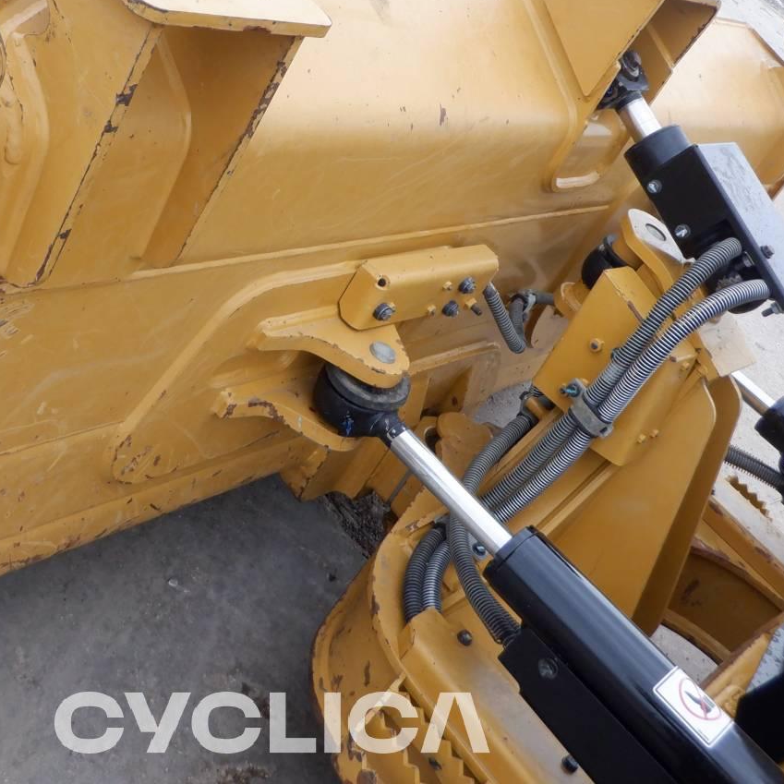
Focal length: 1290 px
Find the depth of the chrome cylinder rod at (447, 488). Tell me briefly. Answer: The chrome cylinder rod at (447, 488) appears at a camera distance of 5.1 feet.
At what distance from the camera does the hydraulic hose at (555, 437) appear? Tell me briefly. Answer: In camera coordinates, the hydraulic hose at (555, 437) has a depth of 5.5 feet.
